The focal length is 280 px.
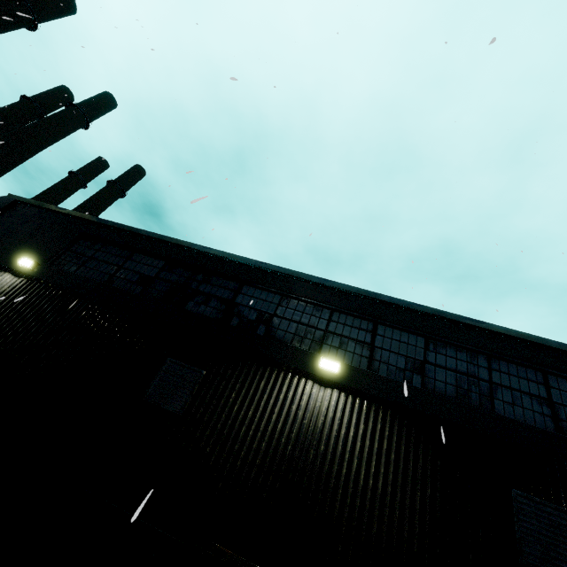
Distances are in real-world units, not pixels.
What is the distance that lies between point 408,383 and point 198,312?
18.2 feet

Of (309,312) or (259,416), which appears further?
(309,312)

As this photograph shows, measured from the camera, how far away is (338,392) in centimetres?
624

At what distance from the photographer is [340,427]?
5.81 metres

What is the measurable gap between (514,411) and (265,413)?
5358mm

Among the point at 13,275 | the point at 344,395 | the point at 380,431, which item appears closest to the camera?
the point at 380,431

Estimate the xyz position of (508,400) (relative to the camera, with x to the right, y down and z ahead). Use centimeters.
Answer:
(496, 257, 626)

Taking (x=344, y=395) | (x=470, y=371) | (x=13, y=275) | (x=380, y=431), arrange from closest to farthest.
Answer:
(x=380, y=431) < (x=344, y=395) < (x=470, y=371) < (x=13, y=275)

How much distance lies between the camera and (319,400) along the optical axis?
20.1 feet

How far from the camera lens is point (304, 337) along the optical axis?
726 centimetres

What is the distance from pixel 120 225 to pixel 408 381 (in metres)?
9.90

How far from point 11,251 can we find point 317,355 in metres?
10.2

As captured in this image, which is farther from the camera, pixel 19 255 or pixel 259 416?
pixel 19 255

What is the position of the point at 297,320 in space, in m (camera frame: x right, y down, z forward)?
(0.37, 0.98, 7.57)

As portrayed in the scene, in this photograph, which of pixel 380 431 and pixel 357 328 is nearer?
pixel 380 431

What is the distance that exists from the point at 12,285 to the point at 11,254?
1.48 meters

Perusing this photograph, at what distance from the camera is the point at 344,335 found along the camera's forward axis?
23.9 ft

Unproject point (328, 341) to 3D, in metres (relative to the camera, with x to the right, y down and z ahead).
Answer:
(1.13, 1.47, 7.18)

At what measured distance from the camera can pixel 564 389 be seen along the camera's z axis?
6391 mm

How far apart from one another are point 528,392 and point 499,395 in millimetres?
681

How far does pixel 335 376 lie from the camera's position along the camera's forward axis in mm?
6473

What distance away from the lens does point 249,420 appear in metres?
5.91

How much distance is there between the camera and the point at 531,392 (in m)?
6.36
